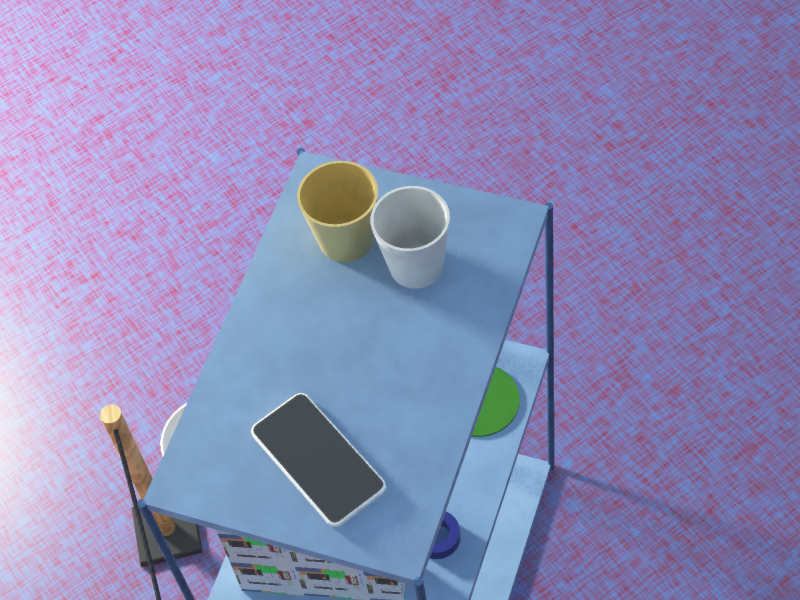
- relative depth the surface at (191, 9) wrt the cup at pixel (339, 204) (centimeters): 109
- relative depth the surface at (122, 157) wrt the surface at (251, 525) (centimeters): 109
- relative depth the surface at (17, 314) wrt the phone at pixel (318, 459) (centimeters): 92
